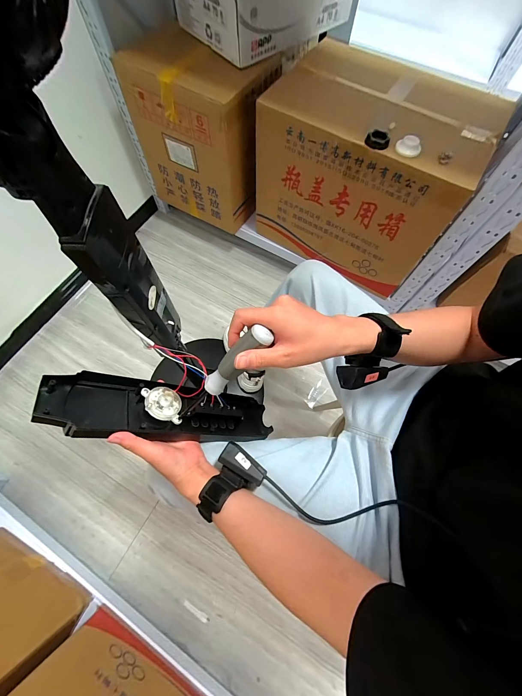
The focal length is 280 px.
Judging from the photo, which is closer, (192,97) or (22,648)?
(22,648)

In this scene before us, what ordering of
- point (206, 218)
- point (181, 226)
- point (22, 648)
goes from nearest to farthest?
1. point (22, 648)
2. point (206, 218)
3. point (181, 226)

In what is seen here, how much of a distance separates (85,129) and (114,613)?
1559 millimetres

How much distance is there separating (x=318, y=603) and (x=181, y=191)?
4.241ft

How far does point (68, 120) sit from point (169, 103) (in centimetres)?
49.1

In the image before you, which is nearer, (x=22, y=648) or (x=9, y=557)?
(x=22, y=648)

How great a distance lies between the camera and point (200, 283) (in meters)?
1.25

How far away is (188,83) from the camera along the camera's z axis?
29.69 inches

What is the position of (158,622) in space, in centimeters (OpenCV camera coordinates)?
(-28.3, 76.1, 77.2)

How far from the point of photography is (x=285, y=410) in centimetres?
101.7

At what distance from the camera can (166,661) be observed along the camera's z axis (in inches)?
25.81

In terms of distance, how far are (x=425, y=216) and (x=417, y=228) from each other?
0.140 ft

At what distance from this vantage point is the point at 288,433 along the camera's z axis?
3.257 ft

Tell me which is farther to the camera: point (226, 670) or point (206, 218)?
point (206, 218)

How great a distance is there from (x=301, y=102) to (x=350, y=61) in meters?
0.16

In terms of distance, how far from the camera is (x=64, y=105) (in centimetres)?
98.6

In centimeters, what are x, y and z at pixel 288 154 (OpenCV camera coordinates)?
(7.9, -55.8, 80.6)

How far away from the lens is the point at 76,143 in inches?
42.77

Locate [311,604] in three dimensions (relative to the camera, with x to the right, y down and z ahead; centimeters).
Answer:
(4.9, 25.1, 27.3)

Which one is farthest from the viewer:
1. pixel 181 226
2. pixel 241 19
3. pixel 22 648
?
pixel 181 226

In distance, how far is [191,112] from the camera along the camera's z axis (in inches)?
32.02

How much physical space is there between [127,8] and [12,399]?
1.40 metres

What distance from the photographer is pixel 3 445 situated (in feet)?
3.14
